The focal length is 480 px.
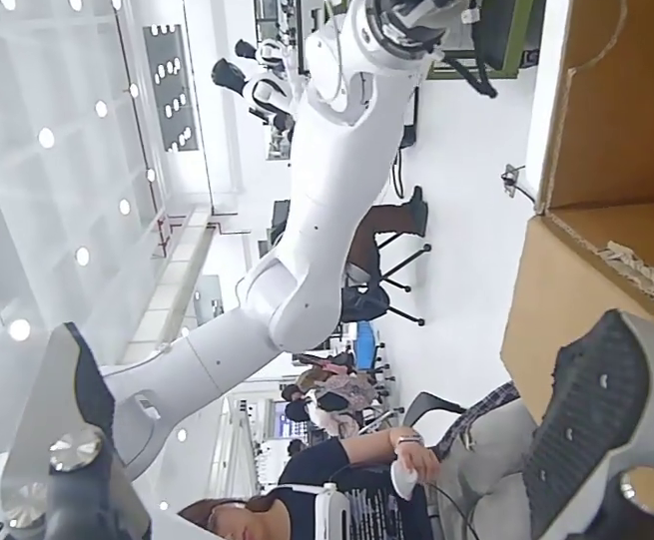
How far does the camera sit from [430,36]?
1.204 ft

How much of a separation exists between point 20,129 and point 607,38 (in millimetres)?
5623

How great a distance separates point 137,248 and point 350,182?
247.67 inches

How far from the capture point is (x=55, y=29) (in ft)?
16.895

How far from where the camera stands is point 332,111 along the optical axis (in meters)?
0.476

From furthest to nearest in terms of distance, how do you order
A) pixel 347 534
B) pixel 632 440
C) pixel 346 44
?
pixel 347 534, pixel 346 44, pixel 632 440

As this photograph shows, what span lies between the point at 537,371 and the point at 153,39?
23.230 feet

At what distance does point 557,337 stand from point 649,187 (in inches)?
4.59

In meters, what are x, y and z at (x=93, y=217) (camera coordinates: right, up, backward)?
(-2.786, 0.607, -5.664)

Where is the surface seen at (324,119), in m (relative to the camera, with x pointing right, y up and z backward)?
(-0.006, 0.145, -0.476)

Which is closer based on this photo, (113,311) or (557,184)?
(557,184)

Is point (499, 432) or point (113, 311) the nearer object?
point (499, 432)

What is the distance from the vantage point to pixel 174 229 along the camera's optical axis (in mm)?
6522

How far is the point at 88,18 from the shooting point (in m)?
5.620

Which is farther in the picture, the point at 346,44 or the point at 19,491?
the point at 346,44

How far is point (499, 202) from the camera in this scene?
213.7cm

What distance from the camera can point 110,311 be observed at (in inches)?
226.41

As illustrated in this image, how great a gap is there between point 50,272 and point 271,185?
9.029 feet

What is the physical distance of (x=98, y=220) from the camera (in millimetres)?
5717

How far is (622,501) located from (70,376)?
103 millimetres

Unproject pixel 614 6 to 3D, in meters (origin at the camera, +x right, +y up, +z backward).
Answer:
(0.155, 0.143, -0.255)

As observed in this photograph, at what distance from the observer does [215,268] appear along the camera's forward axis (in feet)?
20.423

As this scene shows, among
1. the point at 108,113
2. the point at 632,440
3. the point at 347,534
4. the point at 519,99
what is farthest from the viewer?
the point at 108,113
